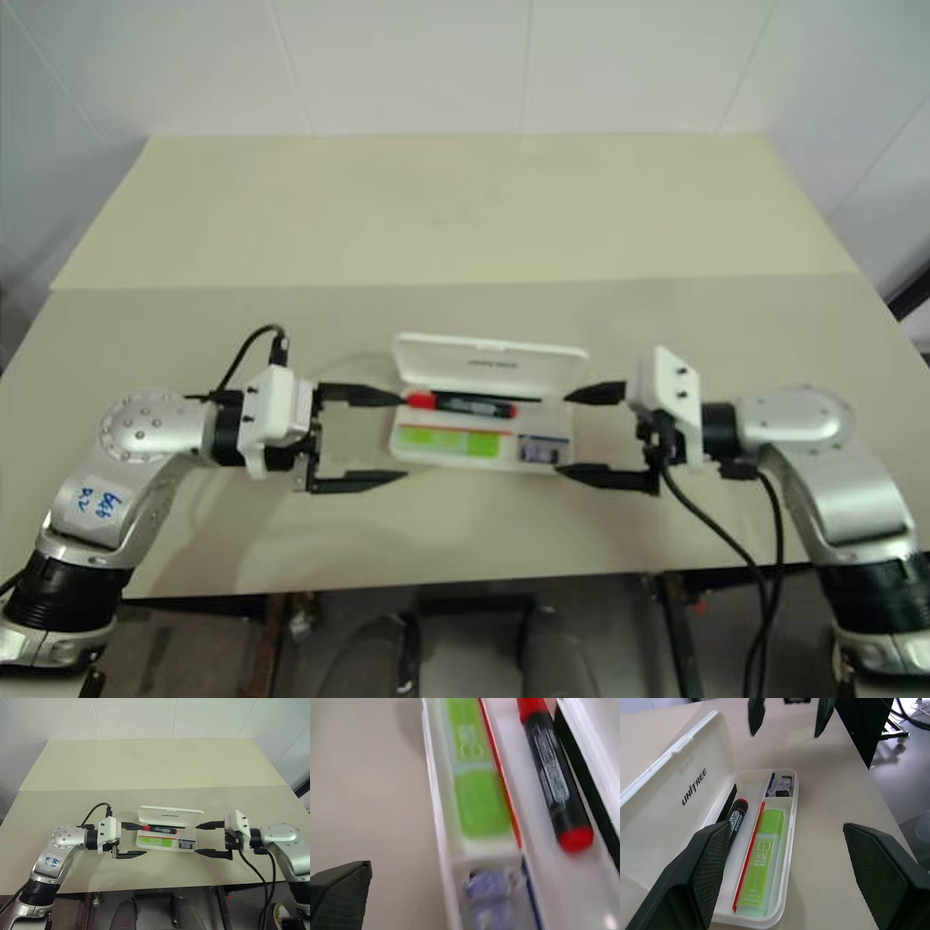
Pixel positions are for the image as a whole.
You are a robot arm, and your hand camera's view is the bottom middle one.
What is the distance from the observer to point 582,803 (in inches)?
7.31

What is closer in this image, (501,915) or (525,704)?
(501,915)

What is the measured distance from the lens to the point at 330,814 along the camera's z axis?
196 mm

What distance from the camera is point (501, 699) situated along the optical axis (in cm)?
23.8

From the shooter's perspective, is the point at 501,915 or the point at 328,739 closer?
the point at 501,915

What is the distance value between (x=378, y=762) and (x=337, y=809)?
1.46 inches

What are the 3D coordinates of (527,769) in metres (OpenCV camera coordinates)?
(0.035, -0.024, 0.209)

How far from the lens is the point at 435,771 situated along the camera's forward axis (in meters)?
0.213

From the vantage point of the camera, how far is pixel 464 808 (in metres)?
0.187

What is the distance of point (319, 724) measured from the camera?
23.7 cm

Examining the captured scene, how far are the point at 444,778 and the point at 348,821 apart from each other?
56mm

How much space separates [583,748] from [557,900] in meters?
0.087

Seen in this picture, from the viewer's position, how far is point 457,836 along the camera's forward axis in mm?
186

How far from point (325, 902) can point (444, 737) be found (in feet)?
0.537

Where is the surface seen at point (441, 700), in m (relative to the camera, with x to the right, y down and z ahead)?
(-0.014, -0.068, 0.230)

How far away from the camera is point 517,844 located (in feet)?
0.581
